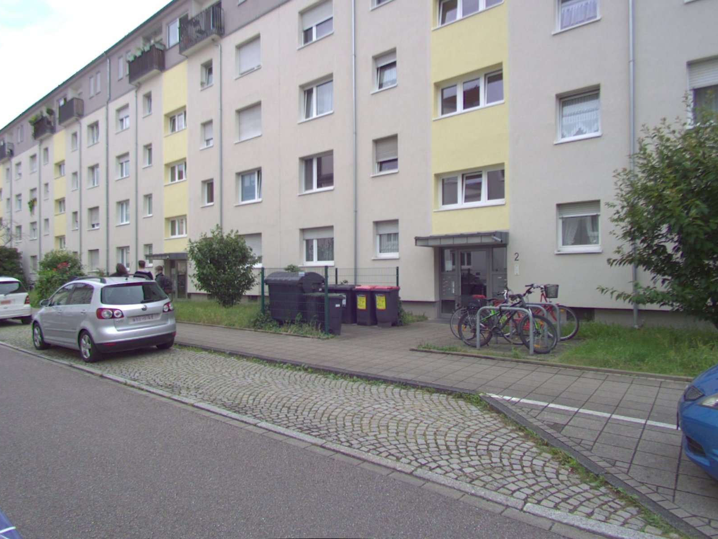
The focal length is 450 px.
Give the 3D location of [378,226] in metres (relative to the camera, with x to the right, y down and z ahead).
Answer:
(0.65, -1.42, 15.27)

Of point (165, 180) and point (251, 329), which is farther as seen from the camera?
point (165, 180)

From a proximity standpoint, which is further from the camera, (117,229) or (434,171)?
(117,229)

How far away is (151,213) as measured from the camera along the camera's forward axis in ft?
81.4

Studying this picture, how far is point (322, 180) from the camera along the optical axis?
18.5m

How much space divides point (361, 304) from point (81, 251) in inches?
1021

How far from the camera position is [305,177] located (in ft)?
57.0

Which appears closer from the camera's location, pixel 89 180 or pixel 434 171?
pixel 434 171

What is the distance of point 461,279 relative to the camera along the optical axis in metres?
13.5

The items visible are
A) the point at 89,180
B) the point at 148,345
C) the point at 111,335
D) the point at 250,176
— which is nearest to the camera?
the point at 111,335

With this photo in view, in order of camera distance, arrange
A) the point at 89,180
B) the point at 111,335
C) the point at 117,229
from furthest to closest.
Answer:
the point at 89,180
the point at 117,229
the point at 111,335

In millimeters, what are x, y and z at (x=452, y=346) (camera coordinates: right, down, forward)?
(1785, 1444, 8818)

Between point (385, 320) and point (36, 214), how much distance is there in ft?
119

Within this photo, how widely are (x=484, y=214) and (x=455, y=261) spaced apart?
163cm

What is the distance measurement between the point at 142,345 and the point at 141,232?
18393 mm

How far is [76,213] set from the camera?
98.6ft

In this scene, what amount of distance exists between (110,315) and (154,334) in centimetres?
88

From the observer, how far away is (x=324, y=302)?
33.8ft

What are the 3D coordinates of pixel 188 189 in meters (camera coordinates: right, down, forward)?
(-8.51, -3.86, 21.76)

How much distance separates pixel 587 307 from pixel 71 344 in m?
11.6

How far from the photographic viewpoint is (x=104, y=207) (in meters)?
27.4

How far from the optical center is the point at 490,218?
42.1ft

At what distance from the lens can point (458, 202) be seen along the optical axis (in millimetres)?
15298
